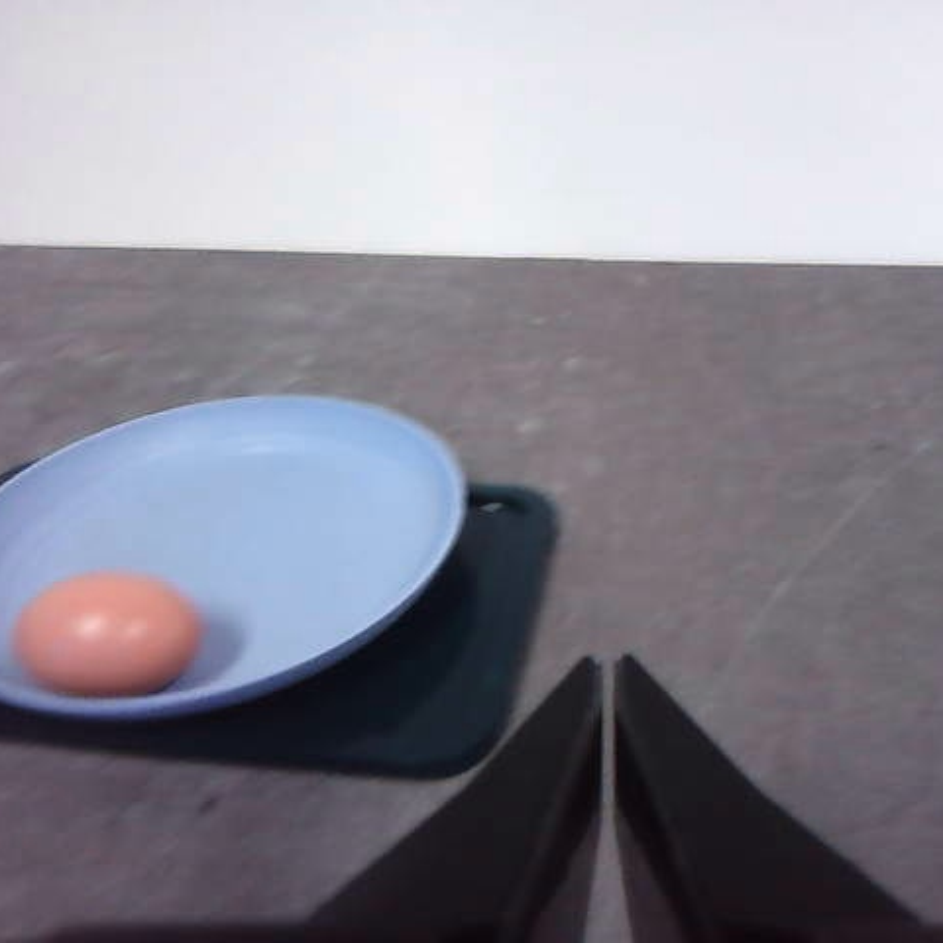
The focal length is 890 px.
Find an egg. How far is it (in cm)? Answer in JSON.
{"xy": [107, 633], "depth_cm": 29.0}
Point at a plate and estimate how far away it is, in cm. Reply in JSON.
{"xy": [295, 511], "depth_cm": 40.1}
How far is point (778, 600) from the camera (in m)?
0.369
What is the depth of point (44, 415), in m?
0.495
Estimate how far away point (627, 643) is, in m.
0.346
